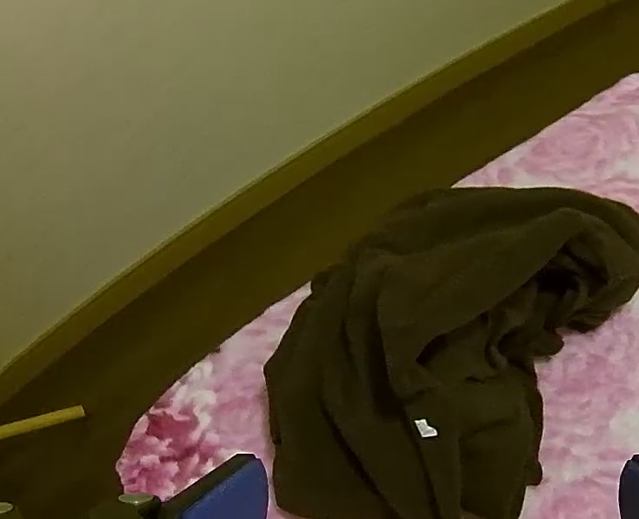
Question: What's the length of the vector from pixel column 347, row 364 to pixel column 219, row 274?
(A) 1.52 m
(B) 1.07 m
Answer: A

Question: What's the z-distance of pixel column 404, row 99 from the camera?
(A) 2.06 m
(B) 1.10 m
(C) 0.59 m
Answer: A

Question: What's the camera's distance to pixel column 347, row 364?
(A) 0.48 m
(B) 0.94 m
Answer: A

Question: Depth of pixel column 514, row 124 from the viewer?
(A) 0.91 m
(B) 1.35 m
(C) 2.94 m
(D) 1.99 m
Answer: D

